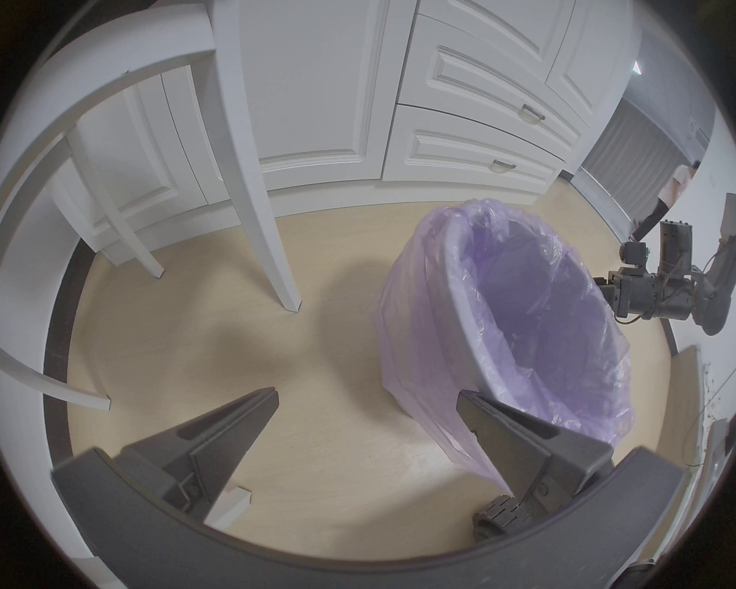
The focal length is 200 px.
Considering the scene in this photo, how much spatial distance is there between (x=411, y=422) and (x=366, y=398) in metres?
0.082

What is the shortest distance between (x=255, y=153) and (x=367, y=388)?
1.065ft

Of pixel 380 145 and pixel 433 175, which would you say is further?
pixel 433 175

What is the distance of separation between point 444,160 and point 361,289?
400 millimetres

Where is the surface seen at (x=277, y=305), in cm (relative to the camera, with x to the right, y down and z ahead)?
(-16.5, 2.0, 34.5)

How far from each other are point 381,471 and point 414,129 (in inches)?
24.90

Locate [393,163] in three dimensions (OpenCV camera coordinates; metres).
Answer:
(0.059, -0.306, 0.408)

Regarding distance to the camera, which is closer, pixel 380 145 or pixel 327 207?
pixel 380 145

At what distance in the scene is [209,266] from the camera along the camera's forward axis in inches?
14.41

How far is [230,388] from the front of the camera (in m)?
0.264

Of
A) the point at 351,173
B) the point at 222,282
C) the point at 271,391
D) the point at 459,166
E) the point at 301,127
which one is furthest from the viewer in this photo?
the point at 459,166

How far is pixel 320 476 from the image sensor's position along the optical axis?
22.2 centimetres

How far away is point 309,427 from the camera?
0.842 feet

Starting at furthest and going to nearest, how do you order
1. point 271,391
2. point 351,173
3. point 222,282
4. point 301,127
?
1. point 351,173
2. point 222,282
3. point 301,127
4. point 271,391

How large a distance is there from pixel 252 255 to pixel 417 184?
0.457m

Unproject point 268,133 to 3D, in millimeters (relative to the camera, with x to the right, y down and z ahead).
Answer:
(-178, -292, 273)

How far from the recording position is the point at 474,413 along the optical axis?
7.5 cm

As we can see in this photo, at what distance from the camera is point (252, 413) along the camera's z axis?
0.225 feet

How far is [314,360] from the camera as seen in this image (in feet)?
1.009

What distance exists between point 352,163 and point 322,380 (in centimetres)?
43.1

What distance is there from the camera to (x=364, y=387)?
29.8cm

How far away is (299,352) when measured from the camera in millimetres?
311

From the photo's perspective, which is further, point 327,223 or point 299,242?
point 327,223
